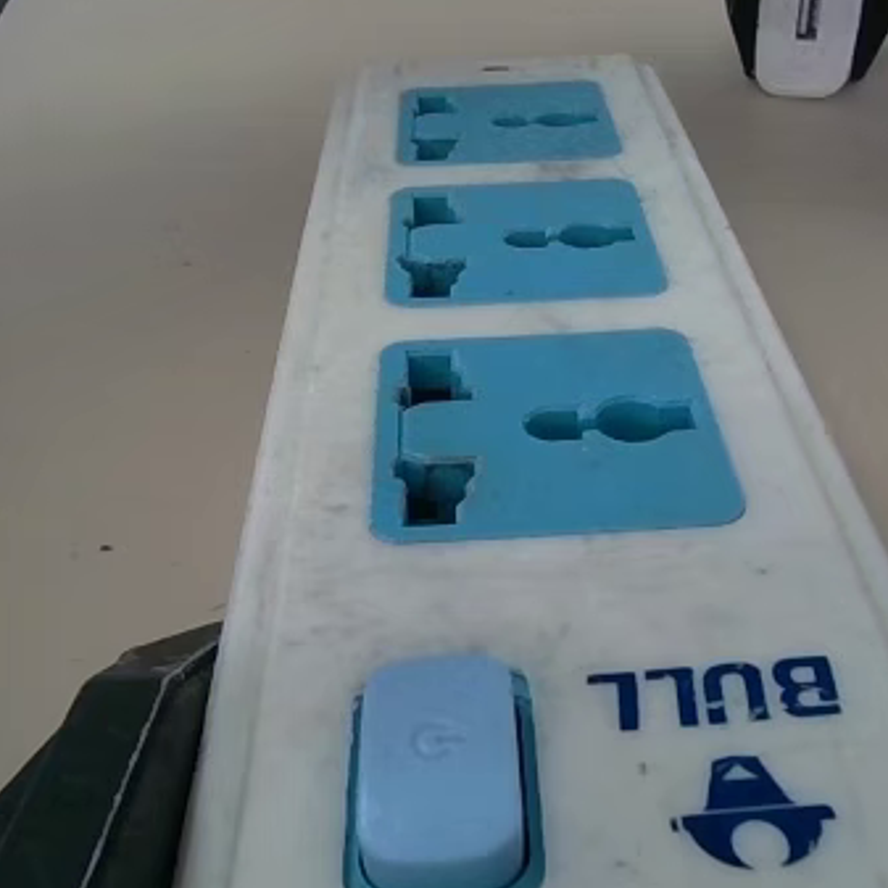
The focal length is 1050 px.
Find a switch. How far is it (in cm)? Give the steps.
Position in the image: (438, 778)
Edge pixels: (358, 783), (521, 771)
Apparent size = √((521 − 358)² + (783 − 771)²) = 163 px
Physical size ≈ 1.0 cm
Depth = focal length × physical size / apparent size = 1050 × 1.0 / 163 = 6.4 cm
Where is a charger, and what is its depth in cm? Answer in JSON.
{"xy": [804, 3], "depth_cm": 23.1}
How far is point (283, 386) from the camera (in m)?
0.107
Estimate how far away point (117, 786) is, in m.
0.067
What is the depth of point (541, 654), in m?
0.076
